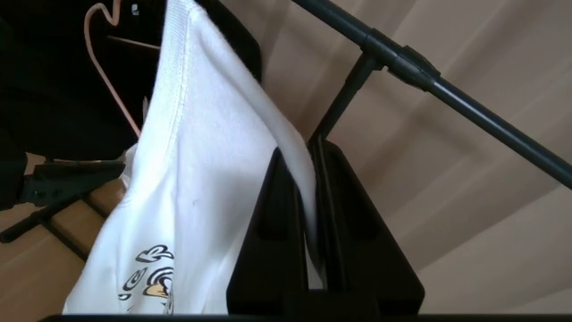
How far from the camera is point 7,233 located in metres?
1.02

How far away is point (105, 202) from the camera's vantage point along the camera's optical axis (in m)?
1.21

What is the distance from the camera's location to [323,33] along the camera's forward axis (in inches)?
20.67

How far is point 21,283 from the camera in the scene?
3.163ft

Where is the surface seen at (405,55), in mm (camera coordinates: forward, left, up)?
(300, -124, 112)

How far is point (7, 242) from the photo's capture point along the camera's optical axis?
1.02 metres

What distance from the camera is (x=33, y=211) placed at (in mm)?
1095

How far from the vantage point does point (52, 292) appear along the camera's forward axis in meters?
0.98

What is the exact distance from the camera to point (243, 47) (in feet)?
1.89

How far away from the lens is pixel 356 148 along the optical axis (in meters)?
0.66

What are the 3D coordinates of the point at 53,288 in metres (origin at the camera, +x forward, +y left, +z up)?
(0.989, 0.815, -0.440)
